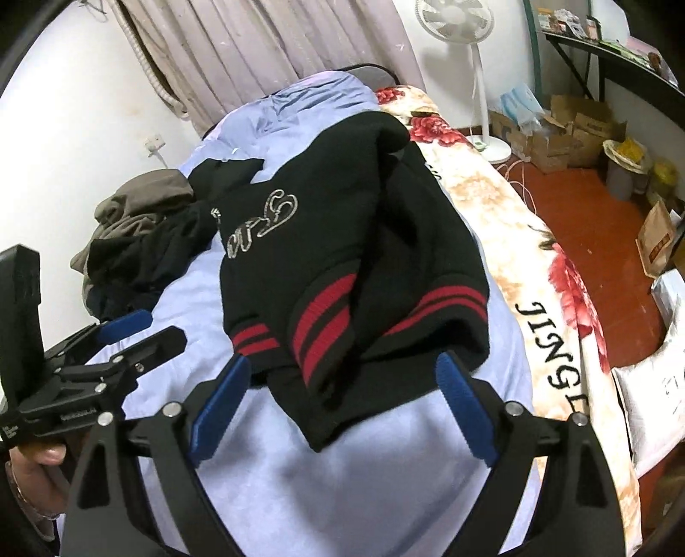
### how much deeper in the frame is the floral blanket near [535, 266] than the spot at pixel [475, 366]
11.0 cm

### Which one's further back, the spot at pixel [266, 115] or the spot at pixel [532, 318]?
the spot at pixel [266, 115]

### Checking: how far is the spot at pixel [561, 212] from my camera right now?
81.3 cm

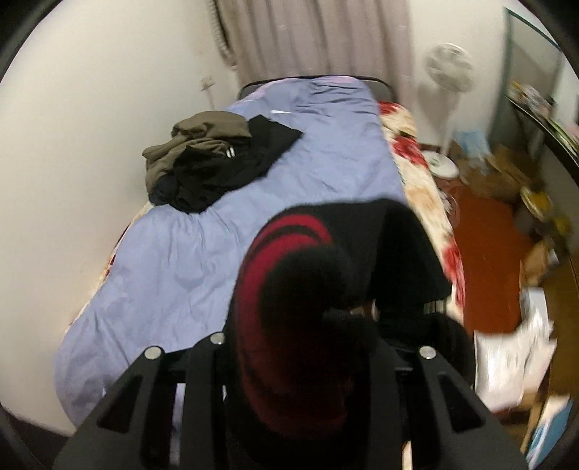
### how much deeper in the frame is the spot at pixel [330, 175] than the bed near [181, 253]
14.5 cm

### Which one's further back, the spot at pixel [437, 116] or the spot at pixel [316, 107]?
the spot at pixel [437, 116]

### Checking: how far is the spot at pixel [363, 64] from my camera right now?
105.6 cm

